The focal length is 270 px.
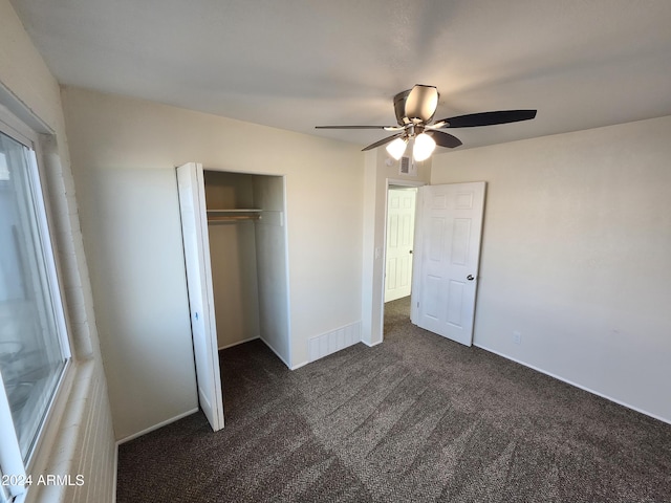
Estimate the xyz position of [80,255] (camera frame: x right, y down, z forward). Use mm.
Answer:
(-1511, 22, 1584)

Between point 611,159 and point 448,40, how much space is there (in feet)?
7.08

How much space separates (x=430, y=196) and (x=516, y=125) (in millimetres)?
1339

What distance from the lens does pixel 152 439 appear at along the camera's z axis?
1991mm

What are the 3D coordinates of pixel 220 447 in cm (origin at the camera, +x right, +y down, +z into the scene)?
(-82, 140, 191)

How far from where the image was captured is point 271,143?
92.1 inches

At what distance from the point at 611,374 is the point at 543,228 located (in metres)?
1.40

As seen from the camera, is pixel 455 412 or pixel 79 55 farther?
pixel 455 412

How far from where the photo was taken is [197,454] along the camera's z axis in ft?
6.12

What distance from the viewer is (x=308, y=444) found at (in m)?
1.93

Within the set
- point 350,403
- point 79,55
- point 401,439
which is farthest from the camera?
point 350,403

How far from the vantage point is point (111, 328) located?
6.00 ft

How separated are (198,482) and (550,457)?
2.33 metres

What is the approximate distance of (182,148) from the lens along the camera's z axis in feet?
6.41

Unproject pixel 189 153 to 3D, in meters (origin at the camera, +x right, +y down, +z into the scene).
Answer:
(-1.08, -0.73, 1.98)

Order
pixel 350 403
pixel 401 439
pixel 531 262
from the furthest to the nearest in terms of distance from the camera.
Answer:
pixel 531 262 → pixel 350 403 → pixel 401 439

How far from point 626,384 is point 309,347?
9.36 feet

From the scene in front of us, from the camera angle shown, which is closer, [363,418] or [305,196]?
[363,418]

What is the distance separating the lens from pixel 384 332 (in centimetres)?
363

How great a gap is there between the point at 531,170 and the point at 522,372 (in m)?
2.08

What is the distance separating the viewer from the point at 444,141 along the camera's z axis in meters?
1.73

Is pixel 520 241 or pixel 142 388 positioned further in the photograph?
pixel 520 241

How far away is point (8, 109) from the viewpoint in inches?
40.9
